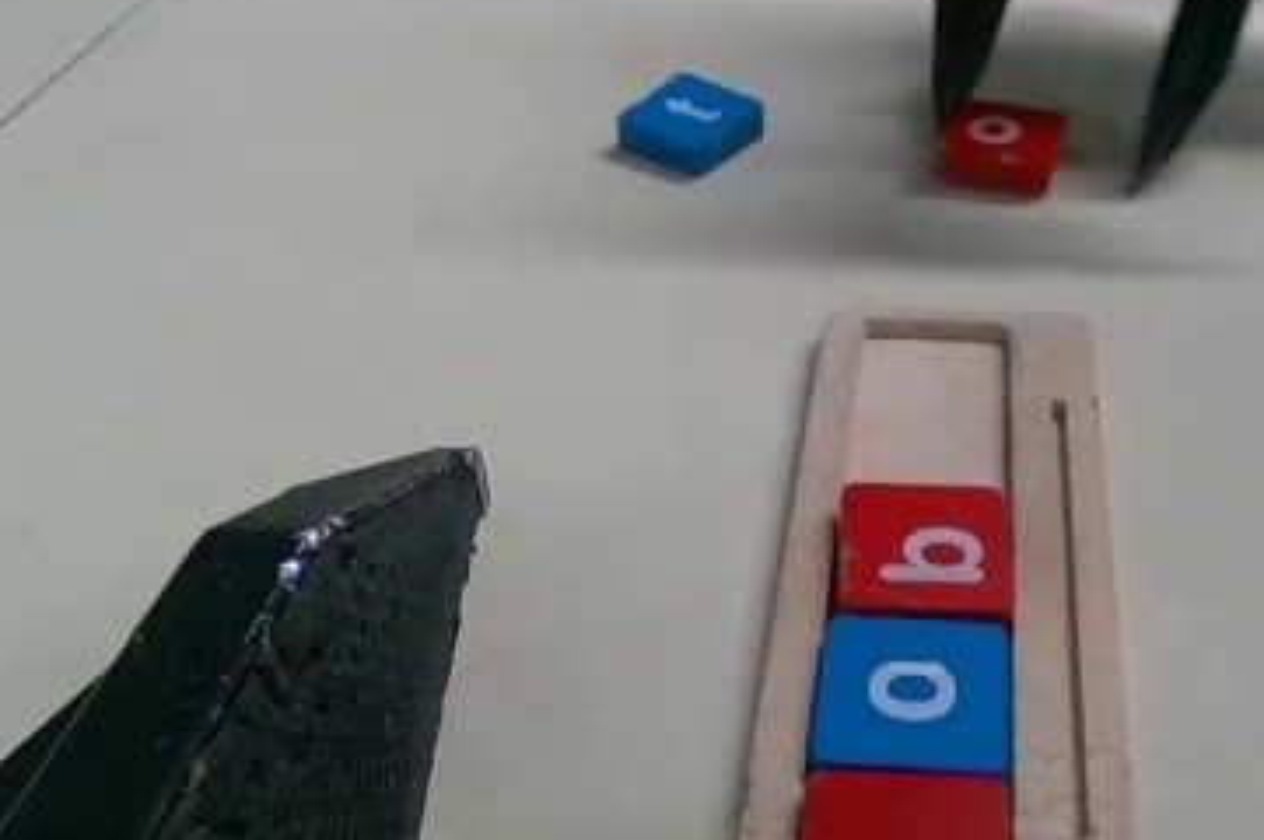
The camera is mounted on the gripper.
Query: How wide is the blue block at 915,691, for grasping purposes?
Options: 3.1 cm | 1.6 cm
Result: 3.1 cm
